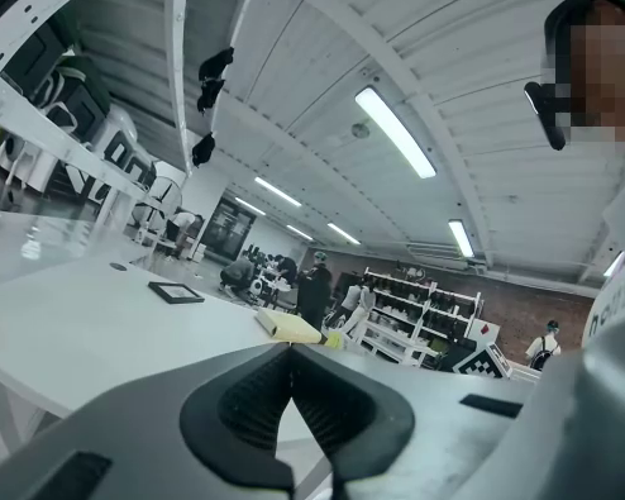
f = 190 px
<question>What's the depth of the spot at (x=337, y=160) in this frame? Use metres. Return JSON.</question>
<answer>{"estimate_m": 2.927}</answer>
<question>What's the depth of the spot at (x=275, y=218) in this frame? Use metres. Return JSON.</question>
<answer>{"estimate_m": 4.544}</answer>
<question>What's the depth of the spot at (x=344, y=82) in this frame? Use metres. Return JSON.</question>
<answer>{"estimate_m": 1.589}</answer>
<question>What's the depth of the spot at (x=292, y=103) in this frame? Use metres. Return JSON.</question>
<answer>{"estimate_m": 2.065}</answer>
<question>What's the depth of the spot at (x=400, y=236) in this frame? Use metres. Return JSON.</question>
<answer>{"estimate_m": 4.423}</answer>
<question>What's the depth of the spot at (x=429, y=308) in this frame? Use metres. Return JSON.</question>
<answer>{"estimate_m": 3.603}</answer>
